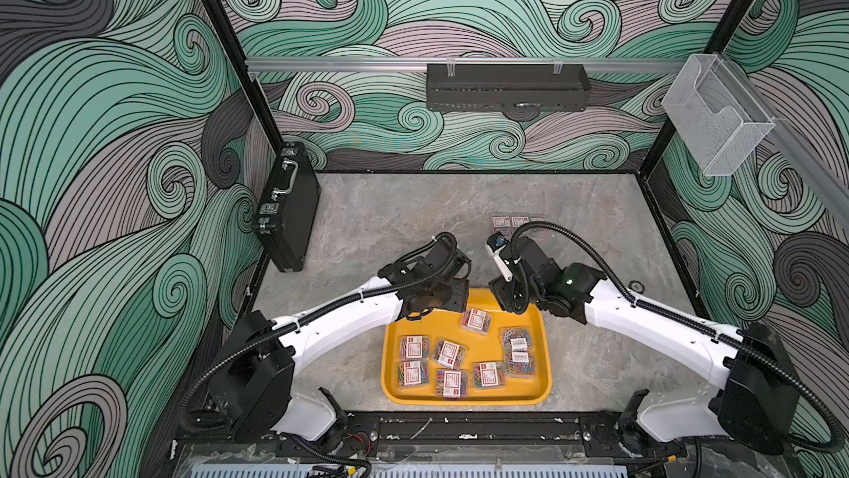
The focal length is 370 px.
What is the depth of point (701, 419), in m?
0.51
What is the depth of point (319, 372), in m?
0.83
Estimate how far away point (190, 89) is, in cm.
80.0
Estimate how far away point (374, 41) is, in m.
0.95
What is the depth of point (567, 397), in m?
0.80
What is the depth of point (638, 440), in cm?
64.2
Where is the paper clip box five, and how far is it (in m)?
(447, 353), 0.830 m
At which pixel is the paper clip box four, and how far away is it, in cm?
(413, 348), 84.0 cm
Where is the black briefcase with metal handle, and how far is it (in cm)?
(284, 221), 86.6 cm
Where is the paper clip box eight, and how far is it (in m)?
(490, 374), 0.804 m
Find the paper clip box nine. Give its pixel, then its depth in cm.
(514, 339), 85.5 cm
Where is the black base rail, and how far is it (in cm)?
(369, 437), 74.1 cm
